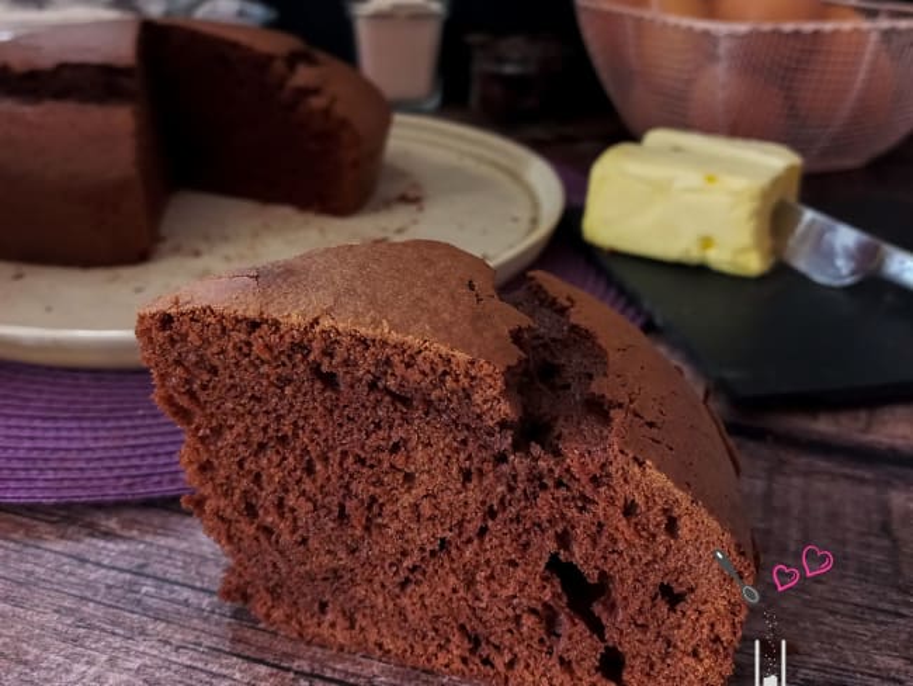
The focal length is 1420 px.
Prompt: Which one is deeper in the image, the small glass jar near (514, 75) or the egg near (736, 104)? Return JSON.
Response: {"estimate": "small glass jar"}

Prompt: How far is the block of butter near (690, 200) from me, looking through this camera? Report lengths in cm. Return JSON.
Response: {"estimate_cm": 53.4}

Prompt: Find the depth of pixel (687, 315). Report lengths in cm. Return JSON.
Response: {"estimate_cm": 51.2}

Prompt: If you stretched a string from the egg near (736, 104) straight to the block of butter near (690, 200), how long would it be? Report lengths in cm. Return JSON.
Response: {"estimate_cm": 12.1}

